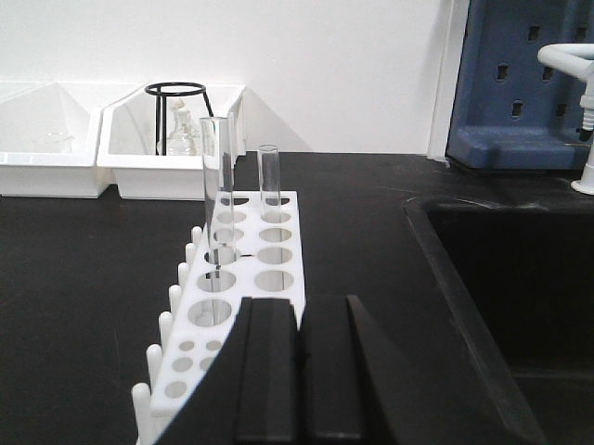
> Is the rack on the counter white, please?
Yes, it is white.
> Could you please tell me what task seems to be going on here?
The gripper seems to be handling clear tubes or cylinders at a white rack, either placing them or picking them up.
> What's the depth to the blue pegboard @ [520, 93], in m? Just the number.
0.715
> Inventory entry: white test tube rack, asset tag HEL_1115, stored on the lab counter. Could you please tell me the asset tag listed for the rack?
The asset tag listed for the rack is HEL_1115.
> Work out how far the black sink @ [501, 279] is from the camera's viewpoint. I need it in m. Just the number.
0.630
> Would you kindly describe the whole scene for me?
A white rack with round holes and pegs along its side stands on a dark countertop, holding a couple of clear cylindrical vessels. Behind it are white bins, one with a clear glass item and a black ring-shaped object near it, against a white wall. On the right are a dark sink basin, a white faucet-like fixture and a blue panel with slots, while dark gripper fingers reach in from the bottom.
